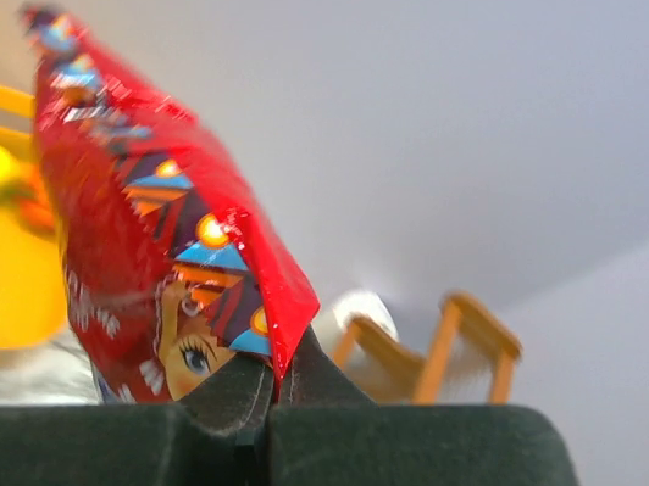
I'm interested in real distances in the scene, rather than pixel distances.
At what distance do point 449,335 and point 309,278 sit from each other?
0.992 feet

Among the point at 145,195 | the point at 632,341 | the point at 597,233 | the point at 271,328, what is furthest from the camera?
the point at 597,233

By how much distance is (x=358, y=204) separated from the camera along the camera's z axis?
0.612 metres

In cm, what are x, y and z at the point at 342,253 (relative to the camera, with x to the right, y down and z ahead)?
(2.5, 1.6, 68.4)

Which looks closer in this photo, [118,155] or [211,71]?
[118,155]

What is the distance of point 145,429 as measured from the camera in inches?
1.27

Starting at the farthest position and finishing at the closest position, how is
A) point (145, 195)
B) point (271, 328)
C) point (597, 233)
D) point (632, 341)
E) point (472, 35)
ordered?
point (597, 233) → point (632, 341) → point (472, 35) → point (145, 195) → point (271, 328)

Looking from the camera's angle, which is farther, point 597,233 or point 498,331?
point 597,233

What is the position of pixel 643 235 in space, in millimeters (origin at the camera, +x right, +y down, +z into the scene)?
(364, -8, 556)

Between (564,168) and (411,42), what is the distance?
0.709 ft

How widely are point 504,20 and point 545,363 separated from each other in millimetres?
388

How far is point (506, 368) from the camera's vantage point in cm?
49.8

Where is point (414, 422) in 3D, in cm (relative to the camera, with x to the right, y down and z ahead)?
(0.6, 1.2, 3.3)

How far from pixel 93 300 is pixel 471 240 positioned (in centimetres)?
54.4

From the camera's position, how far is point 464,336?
1.769 ft

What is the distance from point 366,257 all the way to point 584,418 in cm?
32.4

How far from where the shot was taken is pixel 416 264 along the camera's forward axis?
67.7 centimetres

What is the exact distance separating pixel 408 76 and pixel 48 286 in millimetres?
484

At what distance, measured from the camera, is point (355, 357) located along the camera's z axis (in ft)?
2.112

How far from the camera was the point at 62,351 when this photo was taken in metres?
0.551

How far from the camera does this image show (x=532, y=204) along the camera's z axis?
0.567 metres

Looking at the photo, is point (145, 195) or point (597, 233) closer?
point (145, 195)

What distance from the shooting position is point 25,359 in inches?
20.60
